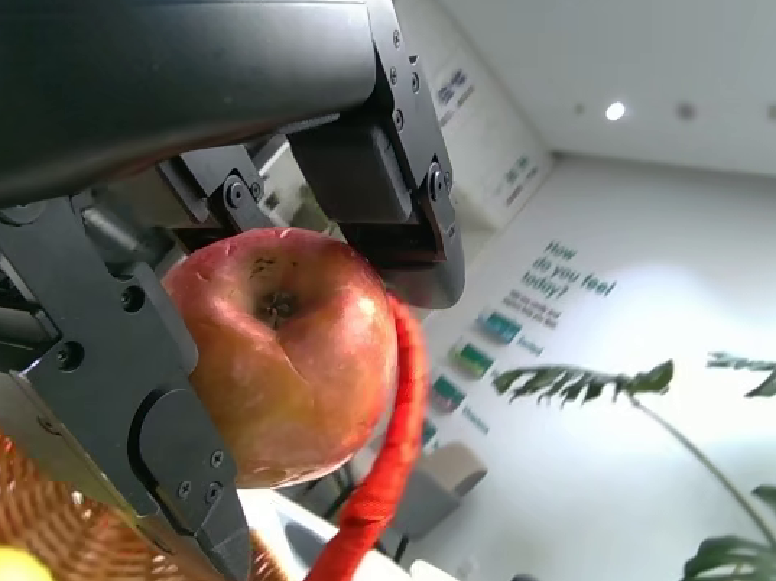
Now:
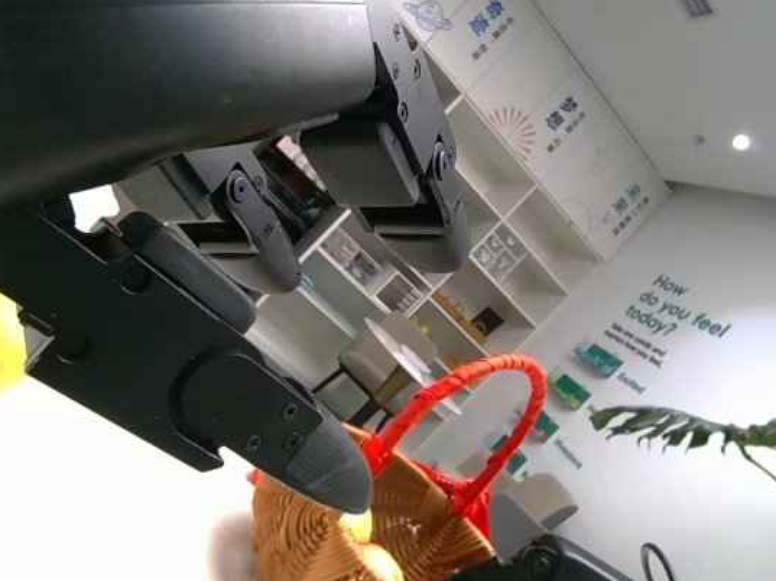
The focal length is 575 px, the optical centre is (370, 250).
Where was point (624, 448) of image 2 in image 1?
[526, 409]
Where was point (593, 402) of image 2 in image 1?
[496, 368]
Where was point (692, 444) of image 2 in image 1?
[587, 397]
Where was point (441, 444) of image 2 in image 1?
hidden
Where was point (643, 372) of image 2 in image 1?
[540, 334]
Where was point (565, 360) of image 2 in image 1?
[468, 330]
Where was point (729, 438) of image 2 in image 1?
[619, 388]
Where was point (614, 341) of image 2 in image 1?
[512, 308]
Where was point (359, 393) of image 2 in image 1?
hidden
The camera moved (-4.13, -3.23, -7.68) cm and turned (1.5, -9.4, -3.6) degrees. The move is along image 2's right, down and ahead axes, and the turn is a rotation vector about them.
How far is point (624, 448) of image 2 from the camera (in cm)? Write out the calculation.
Match in image 1: (526, 409)
Lens distortion: small
Corrected for the turn = (526, 409) rotated by (-1.5, 9.4, 3.6) degrees = (623, 449)
Parallax in x = 623 − 624 = -1 px, too small to triangulate
Depth ≈ 298.7 cm
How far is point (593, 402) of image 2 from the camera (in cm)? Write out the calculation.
Match in image 1: (496, 368)
Lens distortion: small
Corrected for the turn = (496, 368) rotated by (-1.5, 9.4, 3.6) degrees = (592, 401)
Parallax in x = 592 − 593 = -1 px, too small to triangulate
Depth ≈ 332.9 cm
